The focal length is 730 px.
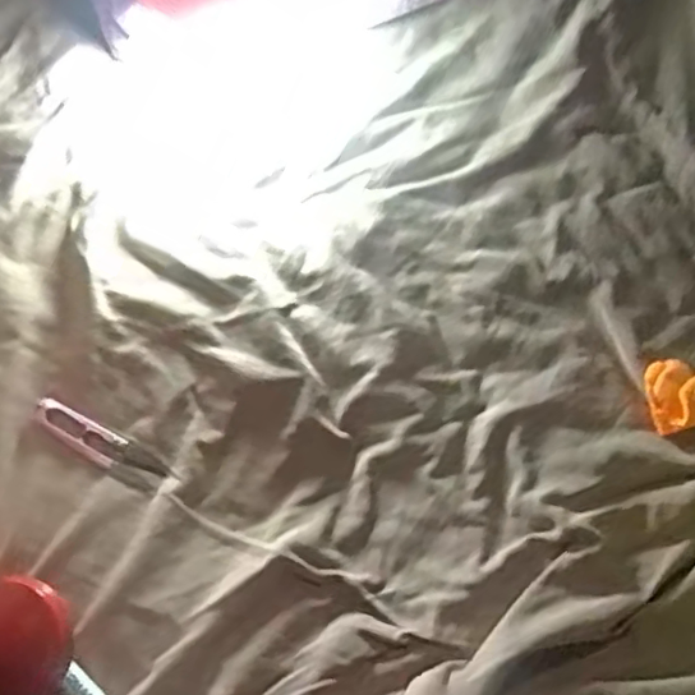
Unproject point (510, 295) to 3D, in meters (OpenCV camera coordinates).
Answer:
(0.129, -0.041, 0.574)

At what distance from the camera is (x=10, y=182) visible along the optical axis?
57.5 centimetres

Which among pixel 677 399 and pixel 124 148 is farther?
pixel 124 148

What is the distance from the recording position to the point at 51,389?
51.5 cm

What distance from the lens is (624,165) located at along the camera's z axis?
2.085 feet

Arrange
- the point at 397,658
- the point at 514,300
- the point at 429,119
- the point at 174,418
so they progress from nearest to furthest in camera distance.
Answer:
the point at 397,658 < the point at 174,418 < the point at 514,300 < the point at 429,119

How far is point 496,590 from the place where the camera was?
47.3cm

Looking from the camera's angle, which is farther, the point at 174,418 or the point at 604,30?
the point at 604,30

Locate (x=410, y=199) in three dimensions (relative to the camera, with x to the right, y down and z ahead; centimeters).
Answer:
(5.2, -12.2, 59.9)

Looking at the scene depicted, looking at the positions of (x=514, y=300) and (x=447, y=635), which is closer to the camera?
(x=447, y=635)

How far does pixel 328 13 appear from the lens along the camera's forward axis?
25.33 inches

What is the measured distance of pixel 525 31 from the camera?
26.32 inches

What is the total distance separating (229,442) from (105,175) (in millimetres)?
255

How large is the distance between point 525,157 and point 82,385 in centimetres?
40.5

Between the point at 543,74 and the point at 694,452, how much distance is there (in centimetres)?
36.2

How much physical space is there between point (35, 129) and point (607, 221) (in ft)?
1.59

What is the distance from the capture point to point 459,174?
2.008 ft

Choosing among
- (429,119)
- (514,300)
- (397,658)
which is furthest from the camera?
(429,119)

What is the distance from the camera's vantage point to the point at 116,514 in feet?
1.58

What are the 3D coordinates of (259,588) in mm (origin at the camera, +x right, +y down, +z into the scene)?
(-57, 156, 470)

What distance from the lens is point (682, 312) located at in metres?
0.57

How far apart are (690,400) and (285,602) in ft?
1.04

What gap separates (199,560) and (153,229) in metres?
0.26
